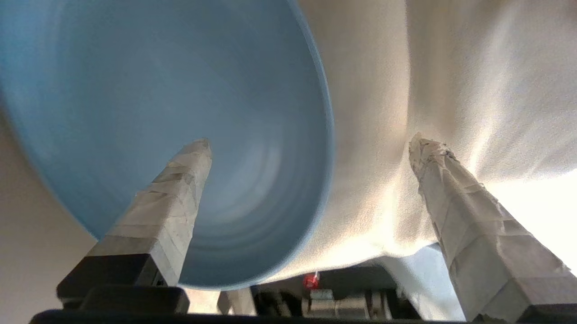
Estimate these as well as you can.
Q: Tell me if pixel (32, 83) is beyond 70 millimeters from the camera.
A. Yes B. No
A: A
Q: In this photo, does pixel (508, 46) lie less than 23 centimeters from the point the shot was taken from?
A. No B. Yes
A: B
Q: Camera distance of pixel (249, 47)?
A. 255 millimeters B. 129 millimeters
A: B
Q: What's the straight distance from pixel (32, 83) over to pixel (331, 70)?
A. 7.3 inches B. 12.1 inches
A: A
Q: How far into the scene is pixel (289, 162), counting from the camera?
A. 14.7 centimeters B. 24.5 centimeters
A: A
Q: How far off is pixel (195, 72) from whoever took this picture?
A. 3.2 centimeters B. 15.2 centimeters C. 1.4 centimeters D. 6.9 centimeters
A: B
